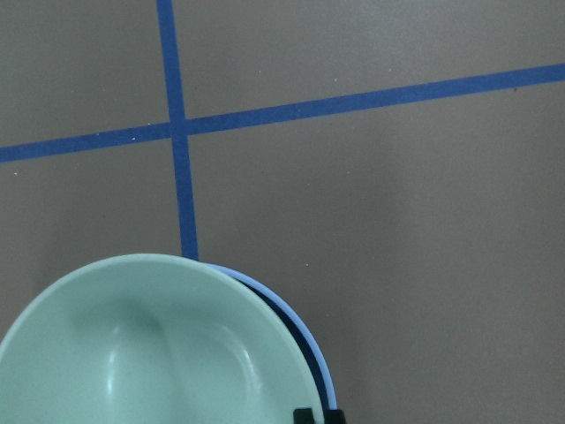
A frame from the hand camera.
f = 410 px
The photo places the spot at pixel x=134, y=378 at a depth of 20.7 centimeters.
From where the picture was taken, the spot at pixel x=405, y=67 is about 24.0 centimeters away.
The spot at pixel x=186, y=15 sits 25.6 centimeters from the camera.
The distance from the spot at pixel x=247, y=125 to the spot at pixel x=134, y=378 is 15.2 centimeters.
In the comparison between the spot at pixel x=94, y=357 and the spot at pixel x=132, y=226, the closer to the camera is the spot at pixel x=94, y=357.
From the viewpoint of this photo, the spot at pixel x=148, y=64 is 25.5 centimeters away.
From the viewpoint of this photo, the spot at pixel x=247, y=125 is 24.6 centimeters away.
